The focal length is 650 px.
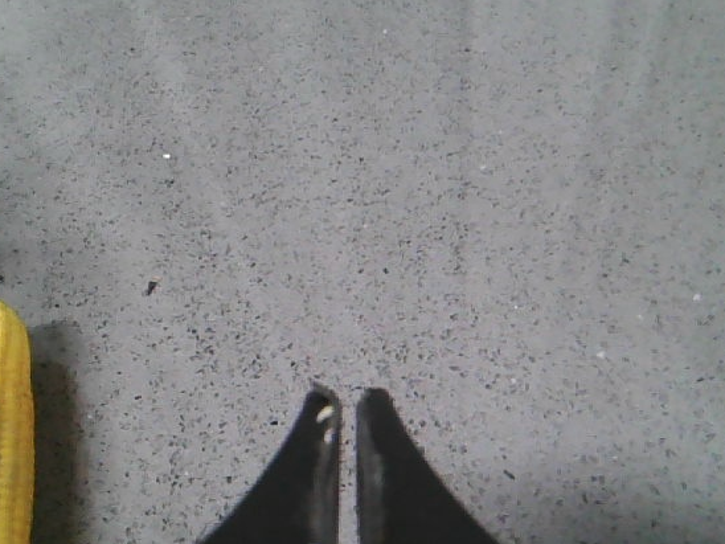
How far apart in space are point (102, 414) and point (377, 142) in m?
0.191

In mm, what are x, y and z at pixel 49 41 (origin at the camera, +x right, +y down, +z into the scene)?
(-219, -161, 448)

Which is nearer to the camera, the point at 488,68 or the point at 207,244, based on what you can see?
the point at 207,244

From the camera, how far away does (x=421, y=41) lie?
1.325 ft

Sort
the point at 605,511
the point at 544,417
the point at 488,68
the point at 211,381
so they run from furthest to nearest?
the point at 488,68
the point at 211,381
the point at 544,417
the point at 605,511

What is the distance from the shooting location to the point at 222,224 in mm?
319

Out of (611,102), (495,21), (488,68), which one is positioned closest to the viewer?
(611,102)

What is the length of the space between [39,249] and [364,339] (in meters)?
0.174

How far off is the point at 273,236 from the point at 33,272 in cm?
11.6

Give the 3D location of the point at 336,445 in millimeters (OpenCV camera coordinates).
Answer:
(-4, 25, 94)

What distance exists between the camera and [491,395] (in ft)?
0.812

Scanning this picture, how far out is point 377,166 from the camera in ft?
1.100

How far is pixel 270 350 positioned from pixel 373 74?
0.197 meters

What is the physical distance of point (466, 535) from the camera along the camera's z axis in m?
0.072

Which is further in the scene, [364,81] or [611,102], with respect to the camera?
[364,81]

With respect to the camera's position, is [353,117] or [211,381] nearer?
[211,381]

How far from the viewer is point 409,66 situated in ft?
1.275

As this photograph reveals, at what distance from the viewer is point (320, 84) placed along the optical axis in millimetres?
387

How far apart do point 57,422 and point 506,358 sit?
17.9 centimetres

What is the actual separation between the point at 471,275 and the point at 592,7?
230 millimetres

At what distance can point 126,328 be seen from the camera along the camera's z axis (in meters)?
0.283

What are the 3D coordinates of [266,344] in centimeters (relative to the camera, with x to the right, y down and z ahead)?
(-4.0, 3.0, 27.1)

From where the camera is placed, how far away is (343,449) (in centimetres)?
9.4
